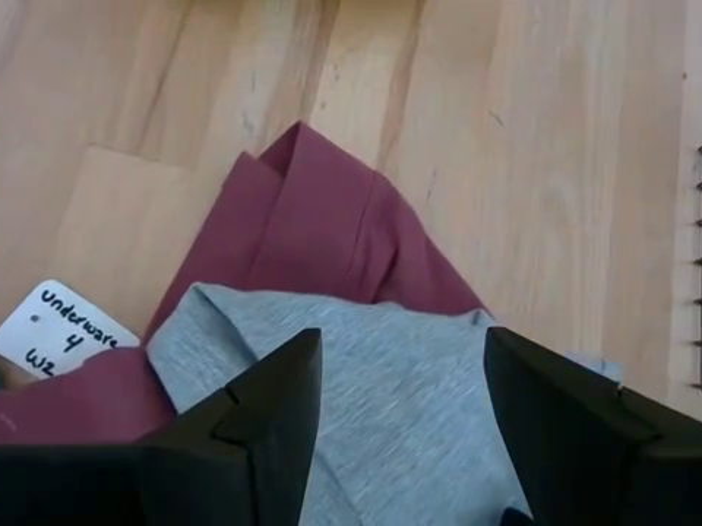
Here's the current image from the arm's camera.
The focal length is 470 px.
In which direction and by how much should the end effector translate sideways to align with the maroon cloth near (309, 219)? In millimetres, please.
left: 32
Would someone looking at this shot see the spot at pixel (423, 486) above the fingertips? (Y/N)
N
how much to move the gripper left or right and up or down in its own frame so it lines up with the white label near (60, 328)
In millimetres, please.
left: 134, down: 38
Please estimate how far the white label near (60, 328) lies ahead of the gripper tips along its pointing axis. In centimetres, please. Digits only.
7.8
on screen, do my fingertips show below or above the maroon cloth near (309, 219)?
below
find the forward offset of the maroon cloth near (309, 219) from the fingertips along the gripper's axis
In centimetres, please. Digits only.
11.4
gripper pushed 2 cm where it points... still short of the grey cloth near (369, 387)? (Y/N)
Y
